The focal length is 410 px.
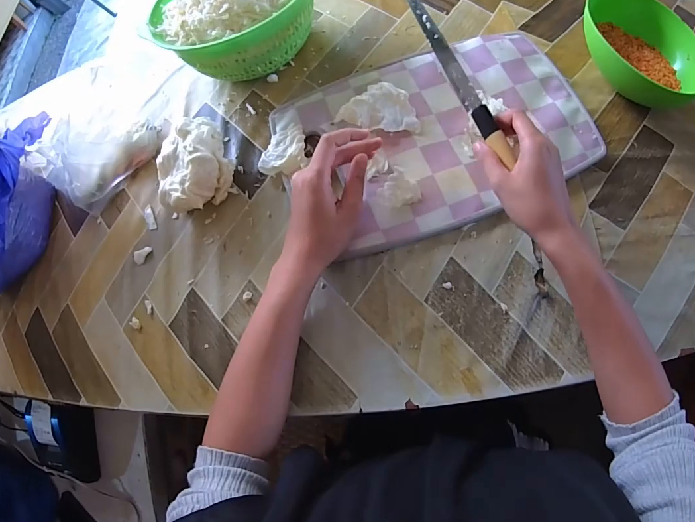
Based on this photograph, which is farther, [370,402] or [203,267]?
[203,267]

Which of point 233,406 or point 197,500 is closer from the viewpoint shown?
point 197,500

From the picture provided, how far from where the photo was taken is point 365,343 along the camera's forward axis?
38.7cm

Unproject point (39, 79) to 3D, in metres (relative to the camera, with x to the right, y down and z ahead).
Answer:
(-3.951, -2.353, 3.748)

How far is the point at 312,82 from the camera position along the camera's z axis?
482 millimetres

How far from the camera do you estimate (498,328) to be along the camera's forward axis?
0.37 metres

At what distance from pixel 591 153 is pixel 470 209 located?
6.59 inches

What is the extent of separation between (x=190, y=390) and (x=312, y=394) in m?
0.13

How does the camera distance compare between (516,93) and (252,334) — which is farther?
(516,93)

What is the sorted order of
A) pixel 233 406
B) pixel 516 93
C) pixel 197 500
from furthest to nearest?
1. pixel 516 93
2. pixel 233 406
3. pixel 197 500

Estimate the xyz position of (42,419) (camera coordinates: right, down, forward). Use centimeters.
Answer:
(-51.1, 27.0, 50.7)

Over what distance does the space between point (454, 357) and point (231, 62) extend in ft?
1.31

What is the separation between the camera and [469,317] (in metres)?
0.38

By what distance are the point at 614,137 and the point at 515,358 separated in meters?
0.30

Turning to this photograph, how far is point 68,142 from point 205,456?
37.6cm

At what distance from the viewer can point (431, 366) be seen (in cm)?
37.1

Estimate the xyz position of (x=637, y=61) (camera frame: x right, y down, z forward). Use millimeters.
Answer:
(393, -266, 397)

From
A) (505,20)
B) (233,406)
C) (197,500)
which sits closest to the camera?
(197,500)

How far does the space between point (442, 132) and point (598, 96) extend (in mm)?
227

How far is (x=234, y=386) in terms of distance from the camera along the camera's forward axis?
1.115ft

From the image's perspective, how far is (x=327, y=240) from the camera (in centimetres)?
35.2

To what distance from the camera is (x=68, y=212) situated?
1.617ft

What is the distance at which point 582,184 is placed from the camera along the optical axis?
39.8cm
